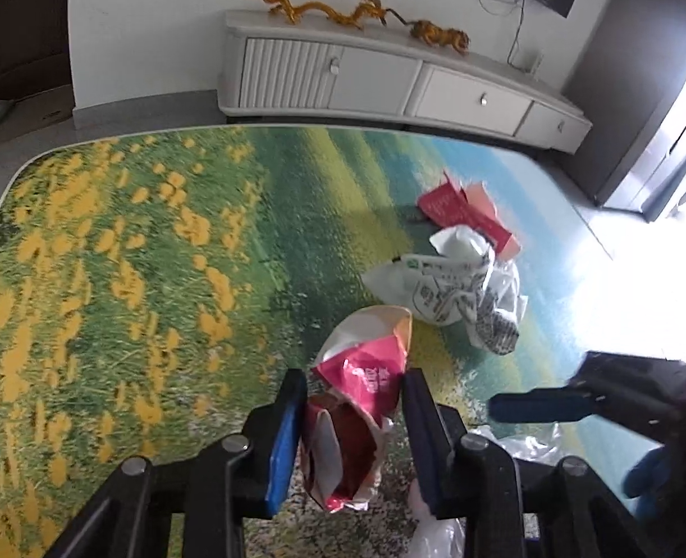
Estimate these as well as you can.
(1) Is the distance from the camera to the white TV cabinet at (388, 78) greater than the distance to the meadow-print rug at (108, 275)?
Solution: yes
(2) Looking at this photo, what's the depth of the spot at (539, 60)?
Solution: About 1.294 m from the camera.
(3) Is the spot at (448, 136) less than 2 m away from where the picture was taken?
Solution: yes
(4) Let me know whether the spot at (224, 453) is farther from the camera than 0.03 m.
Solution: yes
